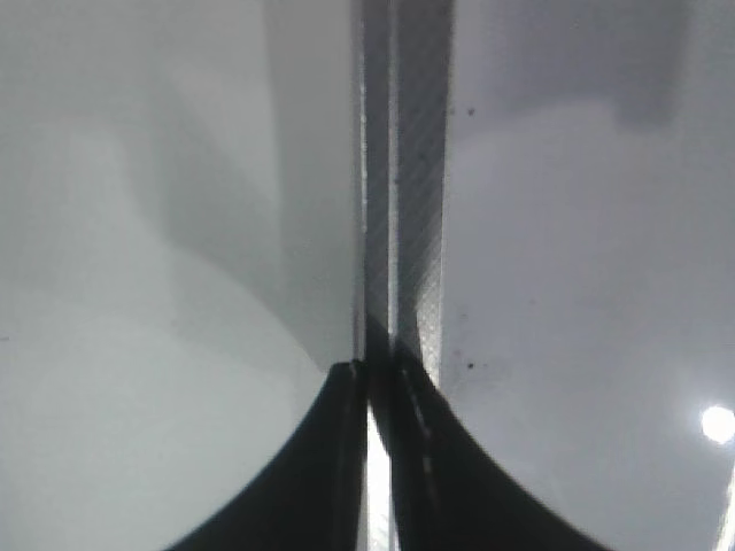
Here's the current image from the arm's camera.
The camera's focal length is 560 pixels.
How far do you reckon the spot at (72, 249) is from the spot at (400, 130) in m? Leave out the unit.
Answer: 0.080
How far do you reckon the spot at (642, 68) is from the spot at (536, 188) in m? Leave out the unit.
Answer: 0.034
How far do you reckon the spot at (447, 194) is from the spot at (80, 130) in m? Leave out the unit.
Answer: 0.082
Check whether the distance from the camera to the spot at (232, 362) is below 0.07 meters. Yes or no?
Answer: no
the spot at (447, 194) further than 0.097 meters from cam
Yes or no?
Answer: yes
Work out how far the spot at (72, 249) is from the camera's viewpoint. Use m. Leave out the unit.
Answer: 0.132
